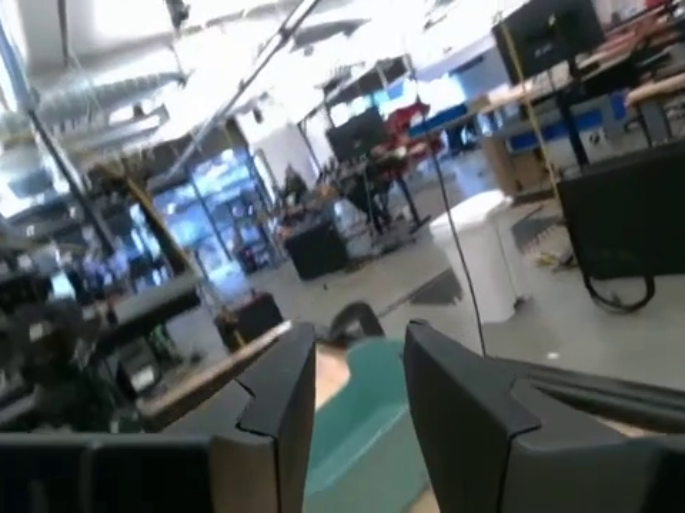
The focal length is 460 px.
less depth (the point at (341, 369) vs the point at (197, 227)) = the point at (341, 369)
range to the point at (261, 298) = 10.8 ft
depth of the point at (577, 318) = 7.3 ft
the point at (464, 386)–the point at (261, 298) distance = 10.8 ft
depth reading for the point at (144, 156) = 16.5 ft
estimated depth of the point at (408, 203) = 16.8 ft
